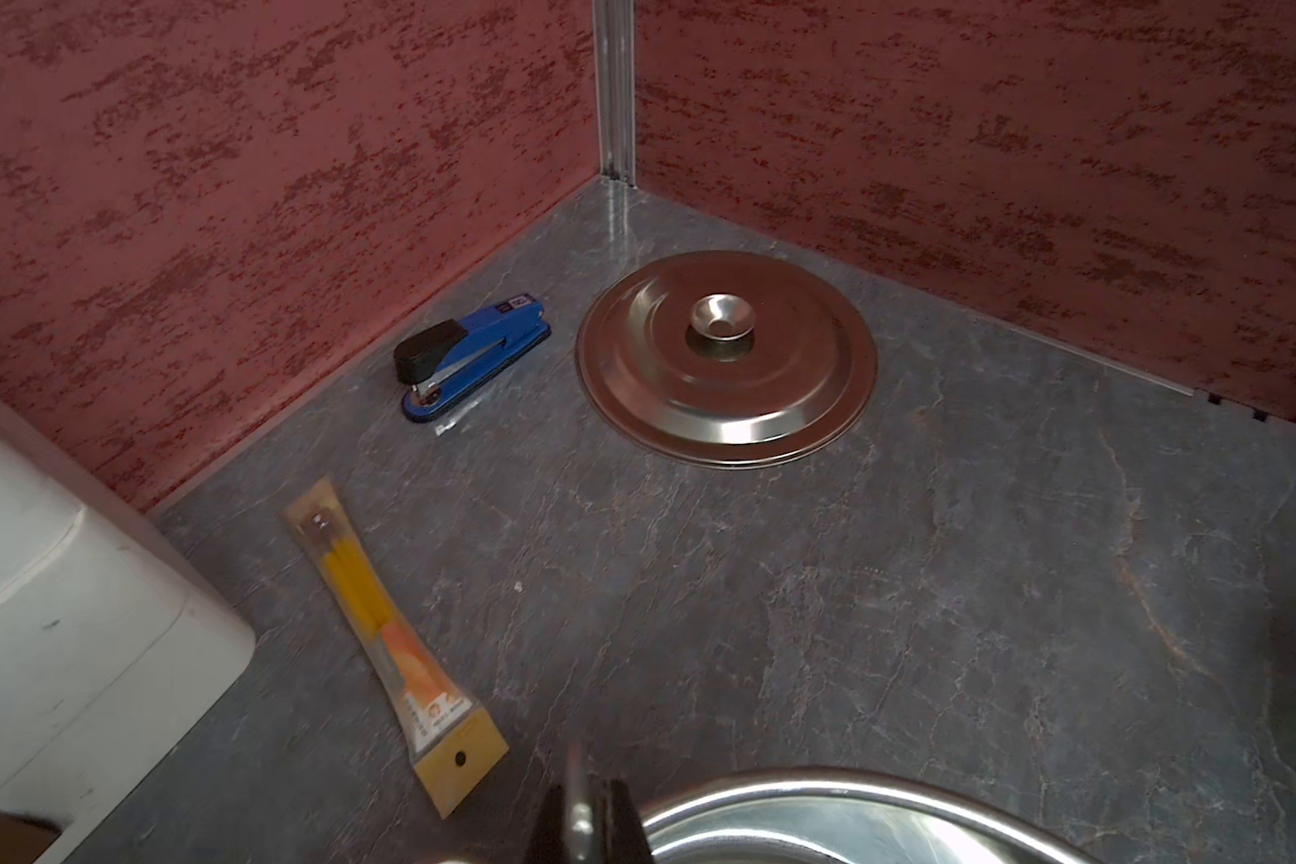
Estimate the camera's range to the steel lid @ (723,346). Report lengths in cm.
Estimated at 47.8 centimetres.
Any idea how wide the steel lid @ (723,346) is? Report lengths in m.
0.262 metres
